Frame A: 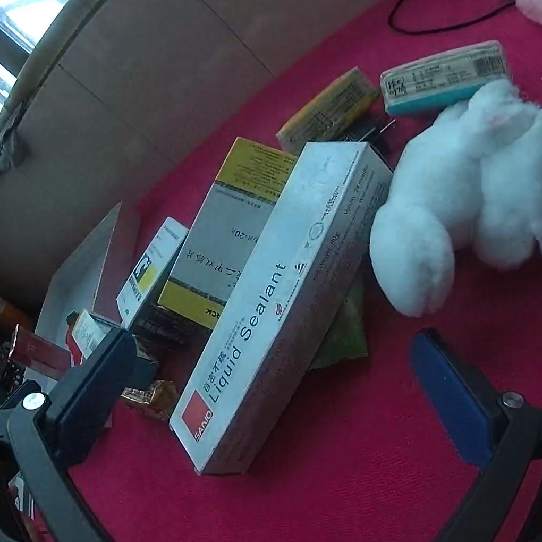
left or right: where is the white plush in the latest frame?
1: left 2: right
2
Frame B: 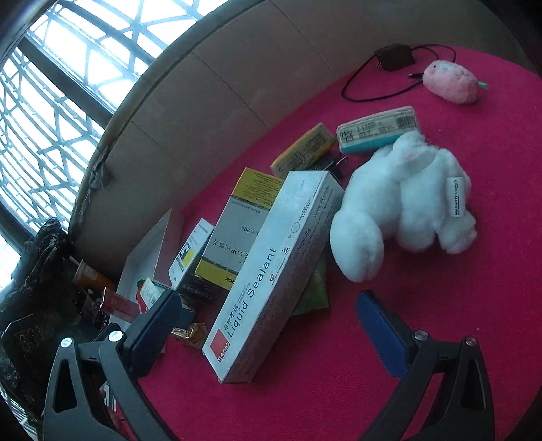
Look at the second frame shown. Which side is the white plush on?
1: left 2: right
2
